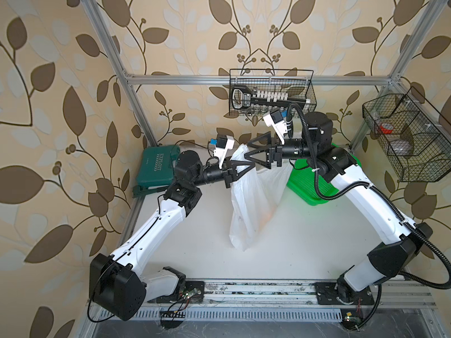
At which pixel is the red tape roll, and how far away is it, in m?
(387, 128), 0.828 m
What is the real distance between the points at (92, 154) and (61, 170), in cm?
14.0
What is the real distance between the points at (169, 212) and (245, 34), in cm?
73.0
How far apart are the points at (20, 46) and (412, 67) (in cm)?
131.6
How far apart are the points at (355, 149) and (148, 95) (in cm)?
120.0
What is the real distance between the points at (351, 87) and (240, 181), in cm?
74.3
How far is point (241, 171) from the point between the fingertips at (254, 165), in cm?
4.4
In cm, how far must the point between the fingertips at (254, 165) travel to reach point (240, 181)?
6.7
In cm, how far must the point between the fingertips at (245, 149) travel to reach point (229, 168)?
7.8
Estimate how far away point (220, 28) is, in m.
0.799
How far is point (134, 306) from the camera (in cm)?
42.8
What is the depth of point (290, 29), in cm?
79.8
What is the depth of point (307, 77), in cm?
93.5
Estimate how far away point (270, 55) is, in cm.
87.4
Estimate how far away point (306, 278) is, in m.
0.788
